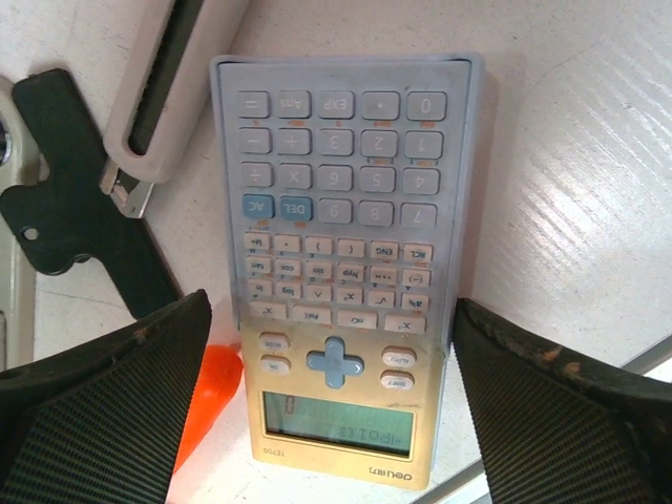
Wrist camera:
Depth comparison between the surface at 539,85 and the surface at 111,154: which is farther?
A. the surface at 111,154
B. the surface at 539,85
-> A. the surface at 111,154
Is it the surface at 40,203 or the surface at 263,223 that's closer to the camera?
A. the surface at 40,203
B. the surface at 263,223
-> B. the surface at 263,223
Estimate the real-world distance between the surface at 111,154 and the surface at 40,203.
A. 1.8 cm
B. 3.8 cm
-> B. 3.8 cm
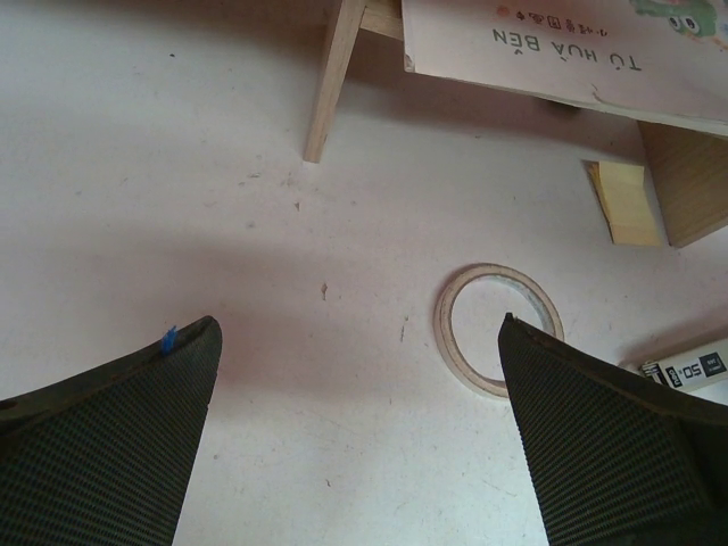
Depth comparison between the surface at 309,29 and the surface at 542,349: which is farther?
A. the surface at 542,349
B. the surface at 309,29
-> B. the surface at 309,29
Is it the surface at 553,363 or the surface at 197,251 that's closer to the camera?
A. the surface at 197,251
B. the surface at 553,363
-> B. the surface at 553,363
Estimate the real-world distance between the surface at 309,29 and the surface at 57,67.
A. 18.9 cm
B. 10.4 cm
-> A. 18.9 cm
